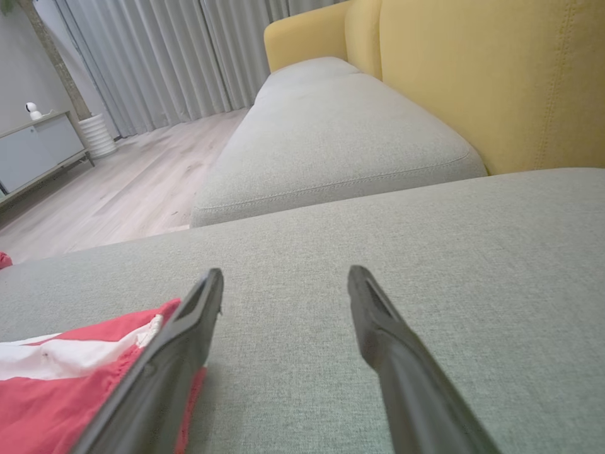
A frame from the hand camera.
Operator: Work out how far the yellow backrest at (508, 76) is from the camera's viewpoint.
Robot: ~498mm
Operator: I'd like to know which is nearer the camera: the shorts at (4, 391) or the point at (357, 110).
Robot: the shorts at (4, 391)
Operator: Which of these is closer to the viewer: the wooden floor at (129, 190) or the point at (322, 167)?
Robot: the point at (322, 167)
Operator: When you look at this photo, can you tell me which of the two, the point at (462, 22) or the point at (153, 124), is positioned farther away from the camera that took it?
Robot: the point at (153, 124)
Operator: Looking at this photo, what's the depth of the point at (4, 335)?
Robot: ~279mm
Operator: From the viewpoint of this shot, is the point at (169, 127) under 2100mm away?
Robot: no
